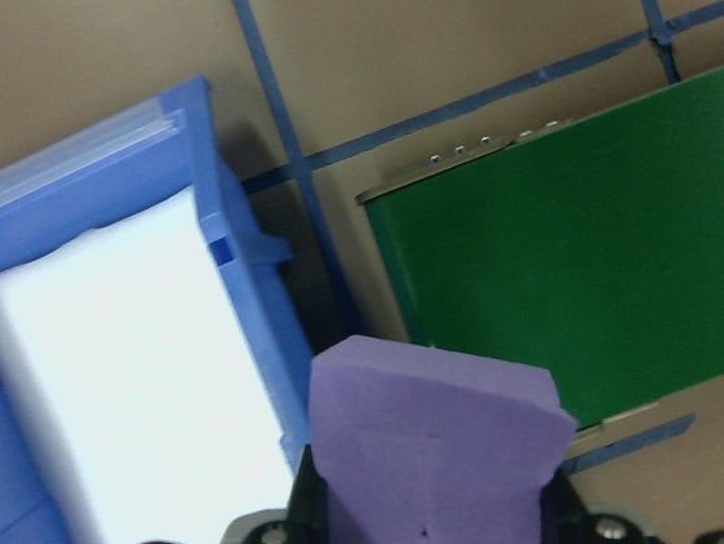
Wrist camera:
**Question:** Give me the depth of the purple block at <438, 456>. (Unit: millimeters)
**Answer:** 125

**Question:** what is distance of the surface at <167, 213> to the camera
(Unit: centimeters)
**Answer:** 35.7

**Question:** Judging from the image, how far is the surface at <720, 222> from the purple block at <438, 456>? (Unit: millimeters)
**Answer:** 254

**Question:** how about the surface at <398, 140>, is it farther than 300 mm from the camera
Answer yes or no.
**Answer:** yes

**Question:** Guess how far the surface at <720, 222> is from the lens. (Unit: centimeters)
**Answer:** 30.3

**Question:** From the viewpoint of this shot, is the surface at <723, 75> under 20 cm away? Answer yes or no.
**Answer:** no

